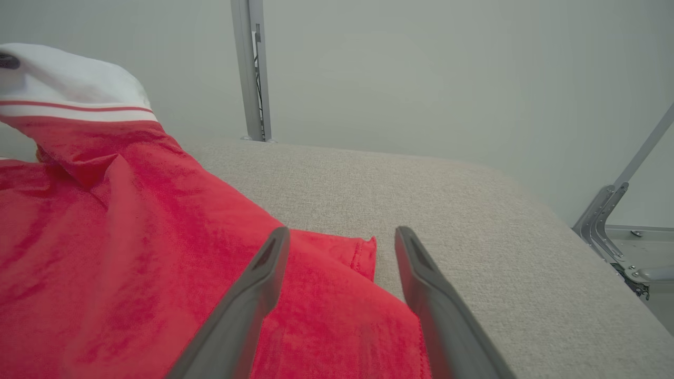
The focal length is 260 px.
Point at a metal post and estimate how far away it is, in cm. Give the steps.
Pixel: (250, 69)
Edge pixels: (239, 71), (267, 69)
Apparent size = sqrt((267 - 239)**2 + (71 - 69)**2) = 28 px
True size ~ 7.1 cm
Distance = focal length * true size / apparent size = 260 * 7.1 / 28 = 65.9 cm
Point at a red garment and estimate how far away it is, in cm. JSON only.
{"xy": [132, 237], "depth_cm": 18.2}
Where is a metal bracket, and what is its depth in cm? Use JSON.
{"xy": [600, 221], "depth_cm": 76.6}
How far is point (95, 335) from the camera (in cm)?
13.5
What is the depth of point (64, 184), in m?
0.220
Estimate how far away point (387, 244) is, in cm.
22.3
